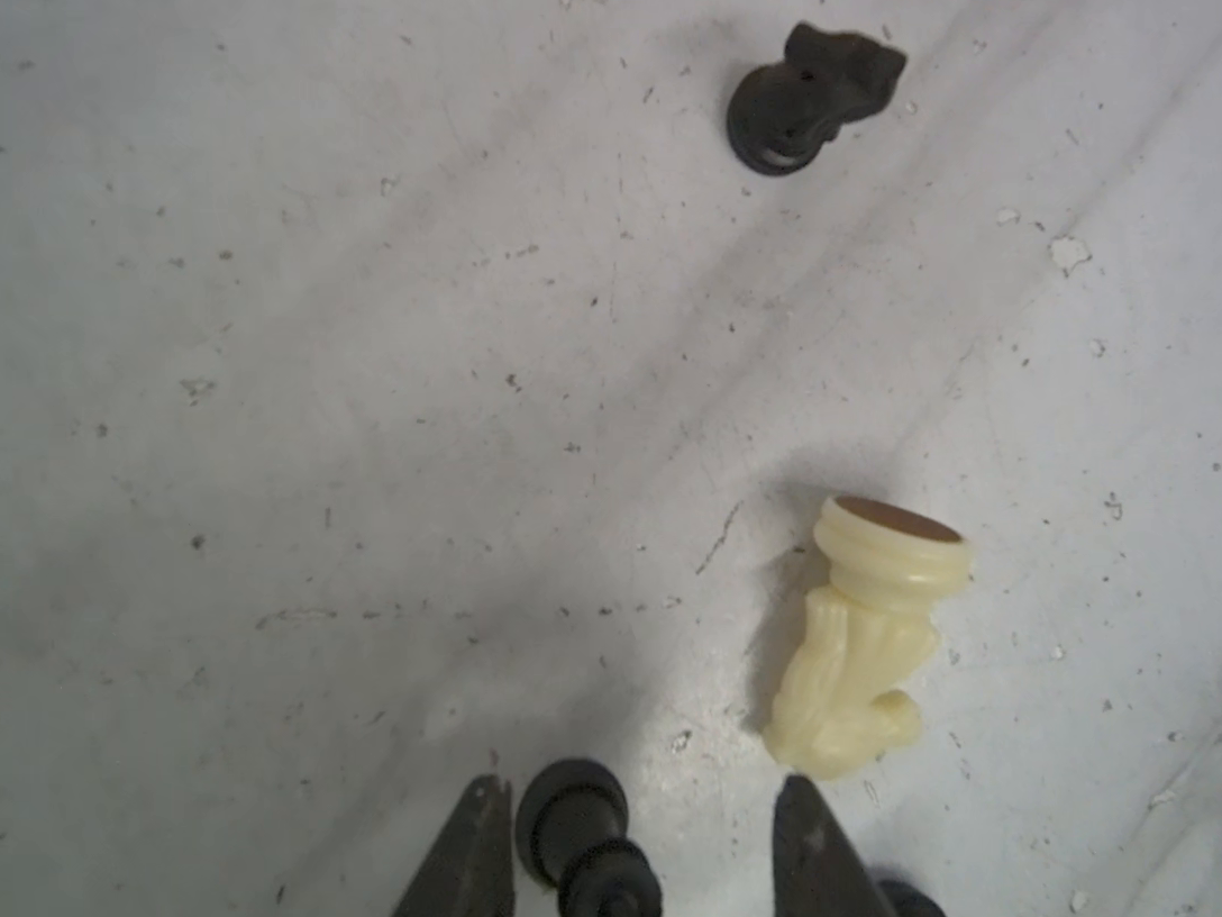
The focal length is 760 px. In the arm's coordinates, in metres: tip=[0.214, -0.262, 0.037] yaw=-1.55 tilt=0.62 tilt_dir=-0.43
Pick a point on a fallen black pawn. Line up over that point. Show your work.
Fallen black pawn: pixel (583, 860)
Spot straight below the gripper: (586, 752)
Gap right in the picture ≈ -0.004 m
Gap up in the picture ≈ -0.008 m
Picture right, in the arm's axes = (cos(yaw), sin(yaw)) = (cos(-1.55), sin(-1.55)) = (0.021, -1.000)
Picture up, in the arm's axes = (-sin(yaw), cos(yaw)) = (1.000, 0.021)
Move = gap right × picture right + gap up × picture up = -0.004 × (0.021, -1.000) + (-0.008) × (1.000, 0.021) = (-0.008, 0.004) m
Target = tip + move = (0.214, -0.262) + (-0.008, 0.004) = (0.206, -0.258) m
Distance to move = √((-0.008)² + 0.004²) = 0.009 m
Lined up already (within 0.02 m)? 0.009 < 0.02, so yes
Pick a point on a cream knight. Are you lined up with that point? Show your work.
Cream knight: pixel (864, 638)
Spot straight below the gripper: (586, 752)
Gap right in the picture ≈ 0.040 m
Gap up in the picture ≈ 0.015 m
Picture right, in the arm's axes = (cos(yaw), sin(yaw)) = (cos(-1.55), sin(-1.55)) = (0.021, -1.000)
Picture up, in the arm's axes = (-sin(yaw), cos(yaw)) = (1.000, 0.021)
Move = gap right × picture right + gap up × picture up = 0.040 × (0.021, -1.000) + 0.015 × (1.000, 0.021) = (0.016, -0.040) m
Target = tip + move = (0.214, -0.262) + (0.016, -0.040) = (0.230, -0.302) m
Distance to move = √(0.016² + (-0.040)²) = 0.043 m
Lined up (within 0.02 m)? 0.043 ≥ 0.02, so no
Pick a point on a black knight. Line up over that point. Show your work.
Black knight: pixel (810, 101)
Spot straight below the gripper: (586, 752)
Gap right in the picture ≈ 0.032 m
Gap up in the picture ≈ 0.091 m
Picture right, in the arm's axes = (cos(yaw), sin(yaw)) = (cos(-1.55), sin(-1.55)) = (0.021, -1.000)
Picture up, in the arm's axes = (-sin(yaw), cos(yaw)) = (1.000, 0.021)
Move = gap right × picture right + gap up × picture up = 0.032 × (0.021, -1.000) + 0.091 × (1.000, 0.021) = (0.092, -0.030) m
Target = tip + move = (0.214, -0.262) + (0.092, -0.030) = (0.306, -0.292) m
Distance to move = √(0.092² + (-0.030)²) = 0.097 m
Lined up already (within 0.02 m)? 0.097 ≥ 0.02, so no
